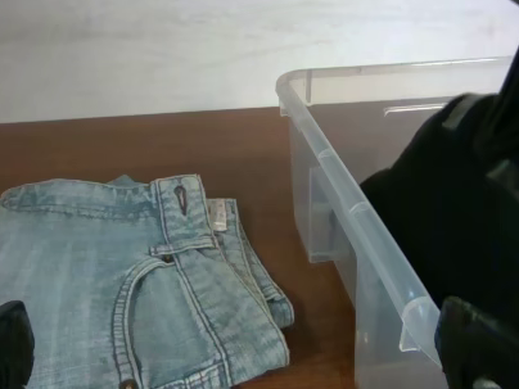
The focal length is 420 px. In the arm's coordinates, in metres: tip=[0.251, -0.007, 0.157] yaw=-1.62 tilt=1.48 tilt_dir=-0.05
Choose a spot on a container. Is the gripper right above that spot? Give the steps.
Container: pixel (357, 109)
Going straight down, the gripper lands: below the image
Gap right in the image ≈ 0.103 m
Gap up in the image ≈ 0.275 m
Image right, in the arm's axes = (cos(yaw), sin(yaw)) = (cos(-1.62), sin(-1.62)) = (-0.049, -0.999)
Image up, in the arm's axes = (-sin(yaw), cos(yaw)) = (0.999, -0.049)
Move = gap right · image right + gap up · image up = 0.103 · (-0.049, -0.999) + 0.275 · (0.999, -0.049) = (0.270, -0.116) m
Goal = tip + move = (0.251, -0.007) + (0.270, -0.116) = (0.521, -0.123) m
Length of the move = √(0.270² + (-0.116)²) = 0.294 m
Lined up (within 0.02 m)? 0.294 ≥ 0.02, so no
